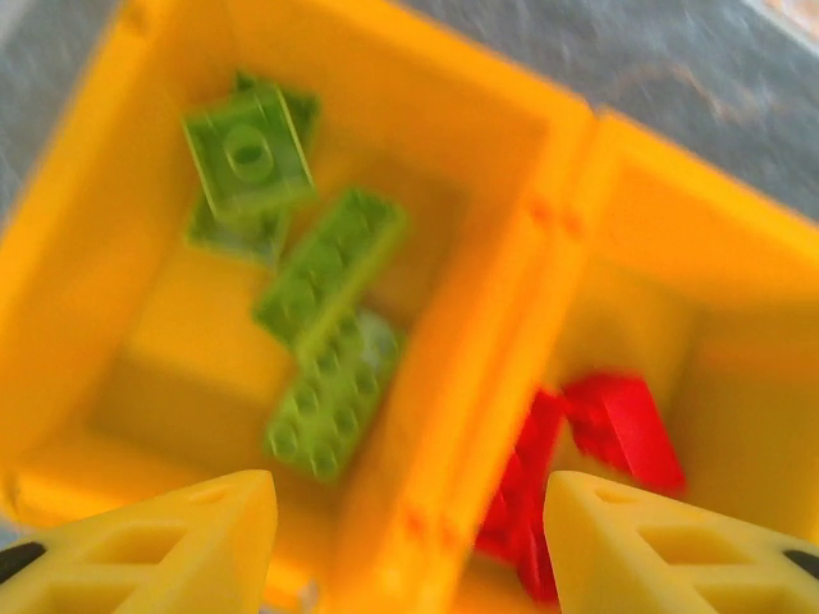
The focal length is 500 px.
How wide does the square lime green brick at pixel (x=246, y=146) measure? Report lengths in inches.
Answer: 1.2 inches
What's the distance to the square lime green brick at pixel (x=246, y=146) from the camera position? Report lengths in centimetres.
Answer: 15.3 centimetres
